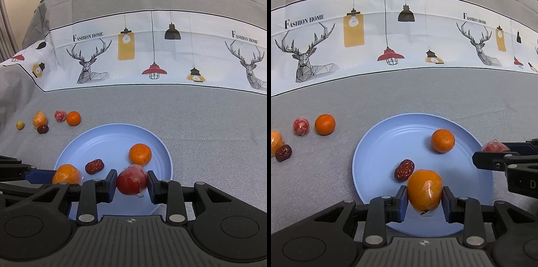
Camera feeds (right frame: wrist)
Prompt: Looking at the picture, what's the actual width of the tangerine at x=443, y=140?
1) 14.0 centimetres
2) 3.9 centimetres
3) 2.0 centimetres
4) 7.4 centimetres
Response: 2)

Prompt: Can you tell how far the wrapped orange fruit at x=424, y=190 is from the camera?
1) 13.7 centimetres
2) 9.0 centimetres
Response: 1)

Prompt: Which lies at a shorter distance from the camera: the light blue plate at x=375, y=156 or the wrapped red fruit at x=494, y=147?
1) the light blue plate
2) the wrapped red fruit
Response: 2)

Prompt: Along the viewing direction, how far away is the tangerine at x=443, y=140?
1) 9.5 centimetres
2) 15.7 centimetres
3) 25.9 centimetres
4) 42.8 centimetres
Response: 3)

